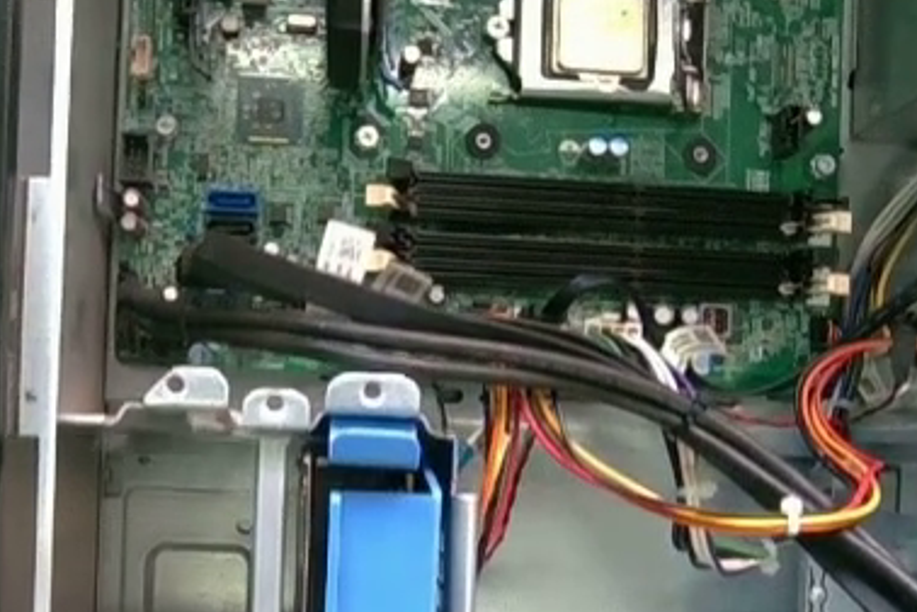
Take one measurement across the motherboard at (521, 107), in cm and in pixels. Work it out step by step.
Physical size ≈ 24.4 cm
Edges: (122, 91), (839, 121)
Apparent size = √((839 − 122)² + (121 − 91)²) = 718 px
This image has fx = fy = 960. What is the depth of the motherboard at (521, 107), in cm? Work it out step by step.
Depth = focal length × physical size ÷ apparent size = 960 × 24.4 ÷ 718 = 32.6 cm
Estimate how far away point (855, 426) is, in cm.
30.7
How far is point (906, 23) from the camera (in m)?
0.31
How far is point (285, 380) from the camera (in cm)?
31.8
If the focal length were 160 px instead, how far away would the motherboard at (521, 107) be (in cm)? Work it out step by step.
Depth = focal length × physical size ÷ apparent size = 160 × 24.4 ÷ 718 = 5.4 cm
